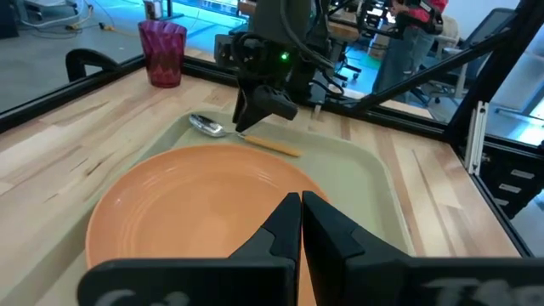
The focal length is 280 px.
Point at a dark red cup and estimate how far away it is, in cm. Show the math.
Pixel: (163, 35)
Edges: (162, 21), (162, 87)
Span in the image = 87 - 21 = 66 px
True span ≈ 12.4 cm
Depth = focal length * true span / span in the image = 280 * 12.4 / 66 = 52.6 cm
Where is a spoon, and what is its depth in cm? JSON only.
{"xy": [206, 126], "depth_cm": 45.9}
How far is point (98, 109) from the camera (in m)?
0.456
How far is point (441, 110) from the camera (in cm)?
269.2
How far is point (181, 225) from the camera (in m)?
0.296
